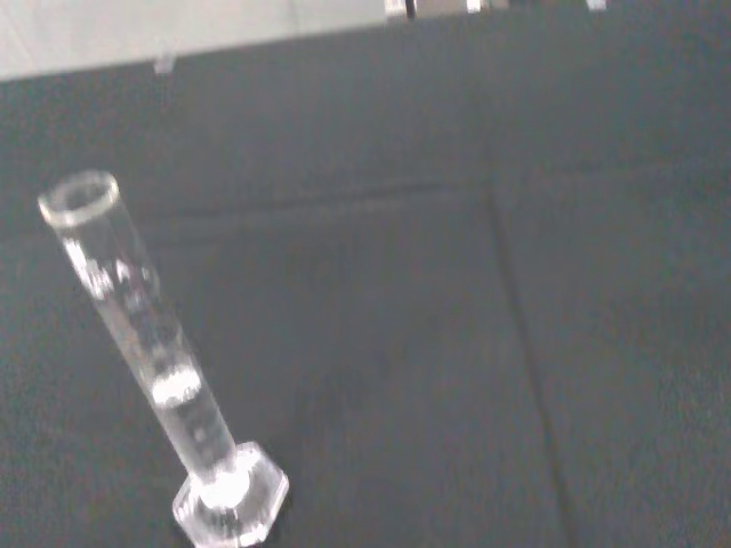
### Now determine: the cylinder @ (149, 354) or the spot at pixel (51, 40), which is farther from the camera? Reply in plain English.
Looks like the spot at pixel (51, 40).

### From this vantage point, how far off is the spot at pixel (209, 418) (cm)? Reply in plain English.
Approximately 32.8 centimetres.

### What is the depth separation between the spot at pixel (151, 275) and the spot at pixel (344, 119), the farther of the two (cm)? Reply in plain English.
by 40.2 centimetres

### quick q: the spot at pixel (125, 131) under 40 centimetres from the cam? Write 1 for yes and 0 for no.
0

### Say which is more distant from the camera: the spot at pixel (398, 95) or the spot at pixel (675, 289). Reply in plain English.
The spot at pixel (398, 95) is more distant.

